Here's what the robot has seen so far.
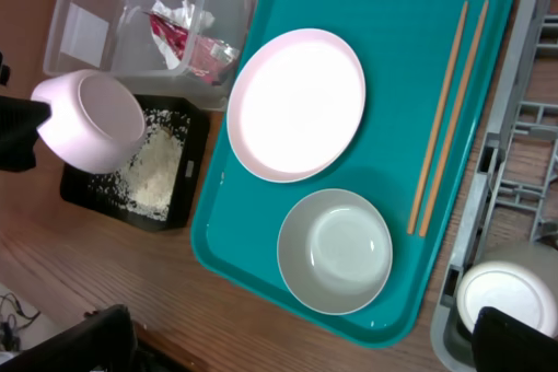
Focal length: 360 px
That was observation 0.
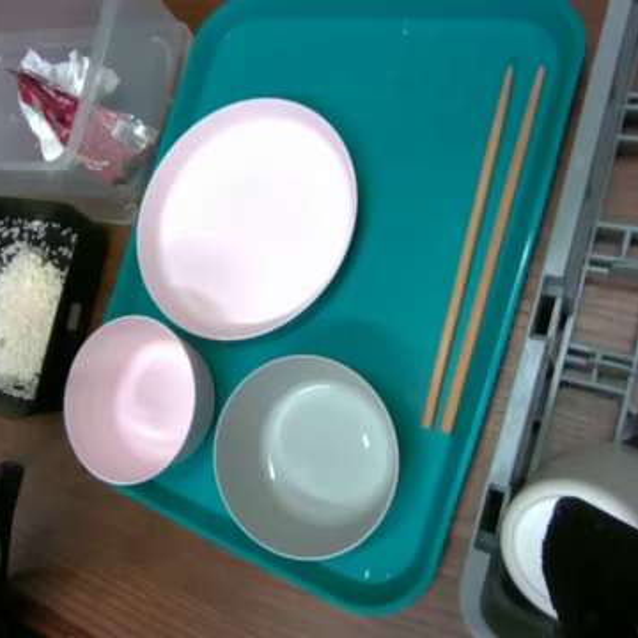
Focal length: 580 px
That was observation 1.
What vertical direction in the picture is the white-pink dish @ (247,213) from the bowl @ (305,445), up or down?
up
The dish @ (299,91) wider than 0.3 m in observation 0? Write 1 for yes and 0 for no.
0
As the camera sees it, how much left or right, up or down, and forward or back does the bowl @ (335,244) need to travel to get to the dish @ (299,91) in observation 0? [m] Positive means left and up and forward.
(0.040, 0.180, 0.045)
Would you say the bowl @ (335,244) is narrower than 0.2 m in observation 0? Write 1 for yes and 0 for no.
1
